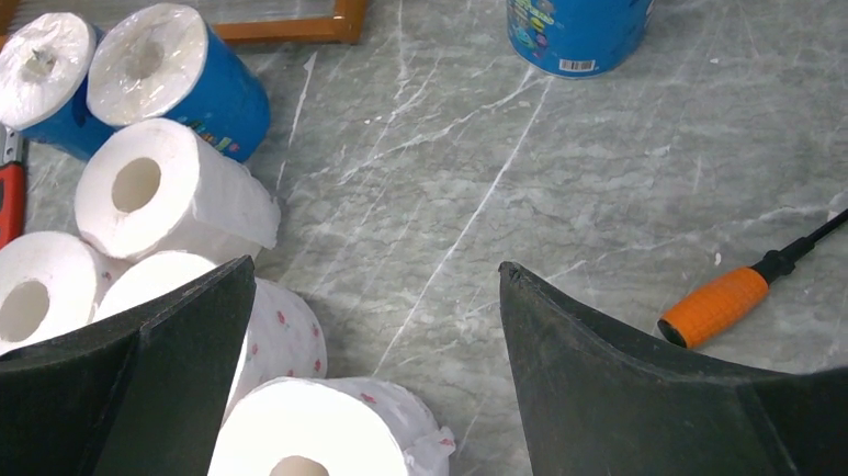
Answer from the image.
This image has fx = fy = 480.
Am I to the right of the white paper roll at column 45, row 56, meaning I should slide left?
yes

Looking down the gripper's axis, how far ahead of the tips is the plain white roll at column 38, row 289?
0.076 meters

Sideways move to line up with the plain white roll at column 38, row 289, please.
left 0.225 meters

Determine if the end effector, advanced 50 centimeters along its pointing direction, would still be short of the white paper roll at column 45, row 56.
no

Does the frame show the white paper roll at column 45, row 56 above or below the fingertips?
above

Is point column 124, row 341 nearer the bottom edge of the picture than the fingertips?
yes

